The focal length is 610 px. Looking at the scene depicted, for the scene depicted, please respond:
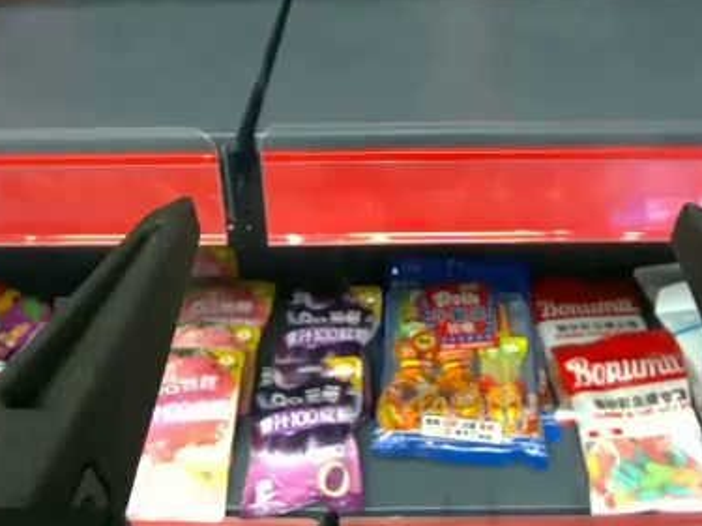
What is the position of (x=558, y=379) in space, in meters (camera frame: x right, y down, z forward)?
(0.208, 0.116, 0.597)

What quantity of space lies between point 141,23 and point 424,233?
21.4 centimetres

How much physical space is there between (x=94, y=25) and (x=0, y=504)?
34.7cm

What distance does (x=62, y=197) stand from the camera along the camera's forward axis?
0.898ft

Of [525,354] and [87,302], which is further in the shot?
[525,354]

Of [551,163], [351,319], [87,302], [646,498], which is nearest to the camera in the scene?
[87,302]

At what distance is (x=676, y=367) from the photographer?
573 mm

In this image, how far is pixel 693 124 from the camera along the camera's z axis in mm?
241

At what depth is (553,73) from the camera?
0.28m

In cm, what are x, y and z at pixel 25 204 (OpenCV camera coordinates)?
(-14.1, -2.5, 27.7)

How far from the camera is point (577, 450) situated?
571 mm

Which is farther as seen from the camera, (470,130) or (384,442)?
(384,442)

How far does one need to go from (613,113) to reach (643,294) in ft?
1.61

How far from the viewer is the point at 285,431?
59.7 cm

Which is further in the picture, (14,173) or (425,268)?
(425,268)

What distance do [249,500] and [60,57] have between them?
0.41 meters

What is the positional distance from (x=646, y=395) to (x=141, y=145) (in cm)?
51.1

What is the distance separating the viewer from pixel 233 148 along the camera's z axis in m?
0.26

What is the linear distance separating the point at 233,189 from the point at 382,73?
9.0cm

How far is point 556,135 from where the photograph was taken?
0.795ft

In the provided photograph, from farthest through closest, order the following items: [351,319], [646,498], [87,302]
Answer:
[351,319] > [646,498] > [87,302]

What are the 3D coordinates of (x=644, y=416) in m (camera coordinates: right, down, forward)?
(0.279, 0.146, 0.562)

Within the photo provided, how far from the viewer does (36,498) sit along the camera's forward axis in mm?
69
